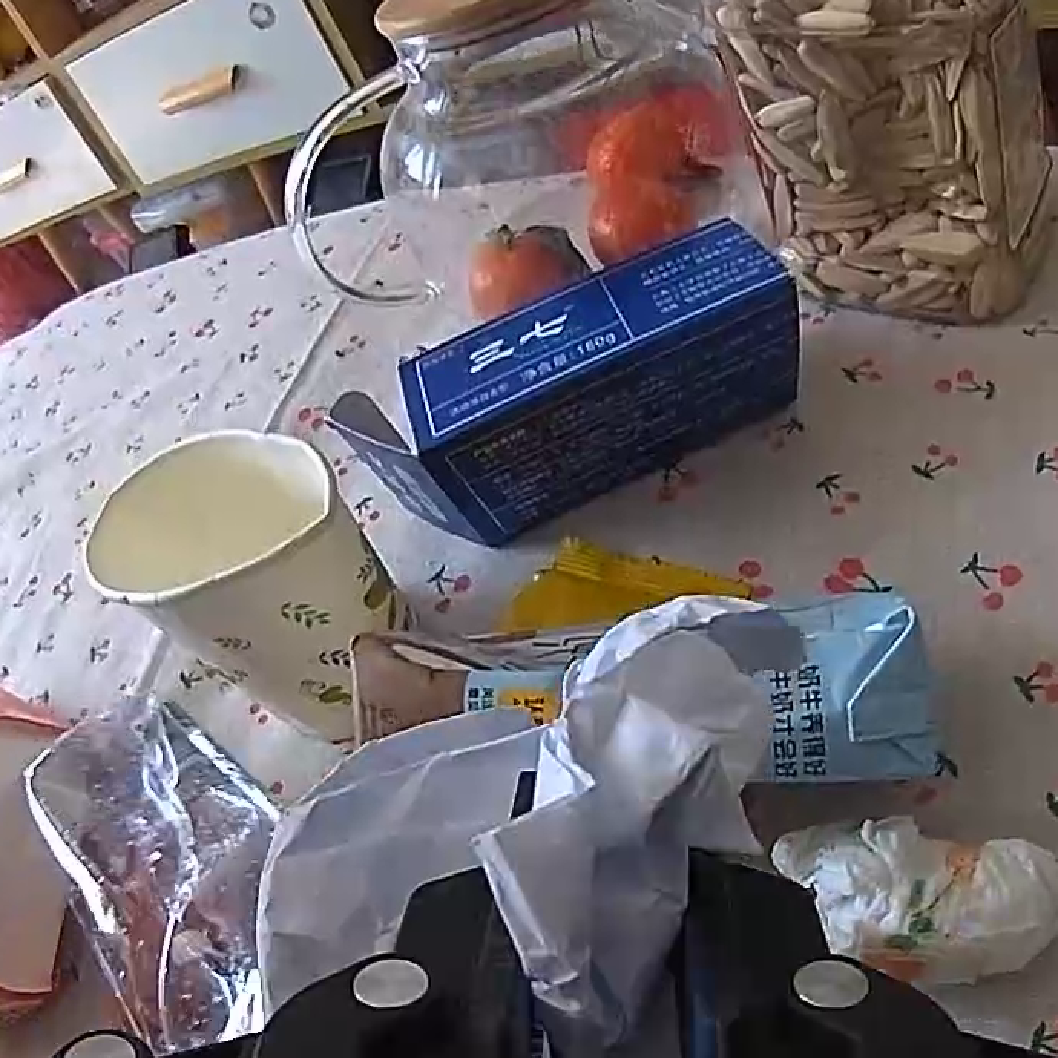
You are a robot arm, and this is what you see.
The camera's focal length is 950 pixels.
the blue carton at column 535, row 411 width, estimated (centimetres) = 5.9
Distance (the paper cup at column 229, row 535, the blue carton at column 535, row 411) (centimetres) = 8.8
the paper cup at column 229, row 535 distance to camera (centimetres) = 23.6
